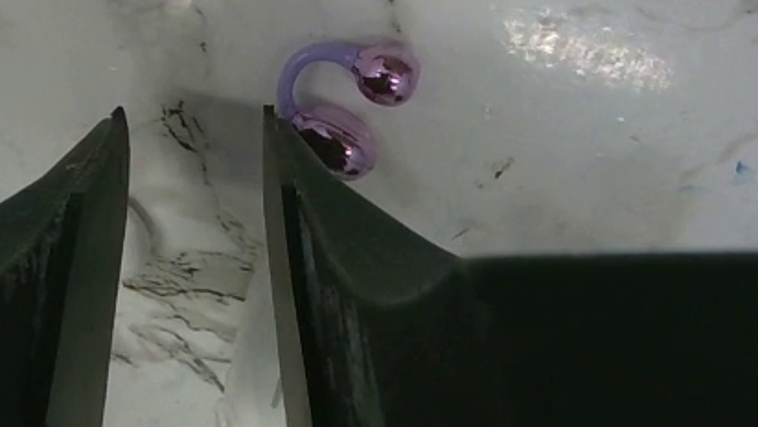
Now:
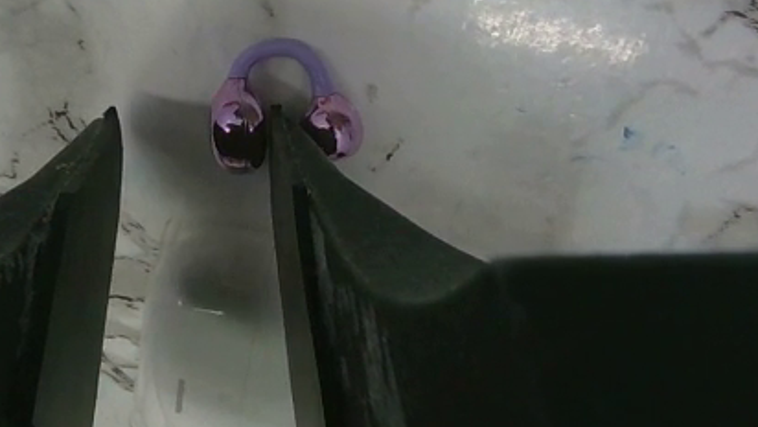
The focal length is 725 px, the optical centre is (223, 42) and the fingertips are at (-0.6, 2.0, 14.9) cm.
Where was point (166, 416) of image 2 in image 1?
[260, 410]
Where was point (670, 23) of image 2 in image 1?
out of view
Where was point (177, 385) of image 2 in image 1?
[276, 380]
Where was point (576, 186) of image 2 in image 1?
[681, 215]
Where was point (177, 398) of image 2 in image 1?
[274, 393]
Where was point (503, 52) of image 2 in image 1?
[624, 82]
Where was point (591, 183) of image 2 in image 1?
[696, 213]
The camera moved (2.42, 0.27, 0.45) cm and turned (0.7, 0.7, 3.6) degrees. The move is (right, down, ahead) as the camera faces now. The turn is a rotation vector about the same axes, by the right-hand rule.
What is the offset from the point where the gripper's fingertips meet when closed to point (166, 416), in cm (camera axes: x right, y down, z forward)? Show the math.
In image 1: (260, 410)
Lens distortion: small
With the camera's turn undone = (260, 410) rotated by (-0.7, -0.7, -3.6) degrees = (275, 418)
Disparity in x = 275 - 166 = 109 px
Pixels from centre = 275 - 223 = 52 px
Depth = (focal length * move right - pixels from centre * move ahead) / disparity = (725 * 2.42 - 52 * 0.45) / 109 = (1754.5 - 23.4) / 109 = 1731.1 / 109 = 15.9 cm
Right of the camera = (x - centre x) * depth / focal length = (166 - 223) * 15.9 / 725 = -1.3 cm
Down from the camera = (y - centre y) * depth / focal length = (416 - 42) * 15.9 / 725 = 8.2 cm
Offset = (right, down, depth) - fingertips = (-1.3, 8.2, 15.9) - (-0.6, 2.0, 14.9) = (-0.7, 6.2, 1.0) cm
Would closing now pinch that exact spot? no
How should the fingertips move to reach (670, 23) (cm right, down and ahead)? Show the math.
In image 1: out of view, so can't triangulate
Depth by eye: about 12.9 cm
Right of the camera = (x - centre x) * depth / focal length = (670 - 223) * 12.9 / 725 = 8.0 cm
Down from the camera = (y - centre y) * depth / focal length = (23 - 42) * 12.9 / 725 = -0.3 cm
Offset = (right, down, depth) - fingertips = (8.0, -0.3, 12.9) - (-0.6, 2.0, 14.9) = (8.6, -2.3, -2.0) cm
Would closing now pinch that exact spot? no
